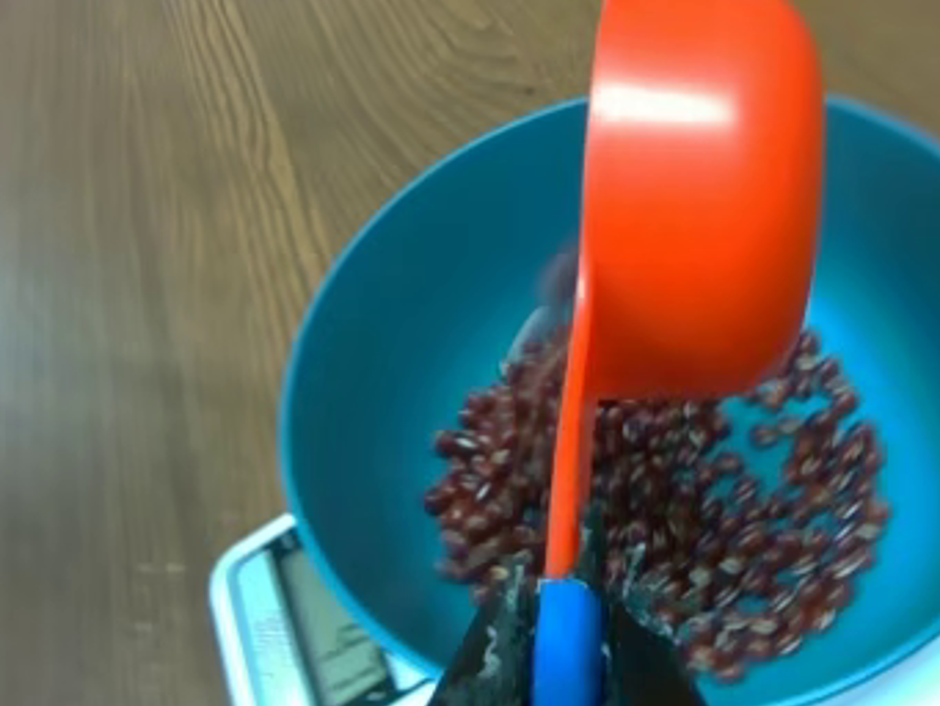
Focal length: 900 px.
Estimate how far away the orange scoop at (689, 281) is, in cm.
11.9
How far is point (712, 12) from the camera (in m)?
0.120
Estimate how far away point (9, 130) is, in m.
0.492
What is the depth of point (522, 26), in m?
0.475
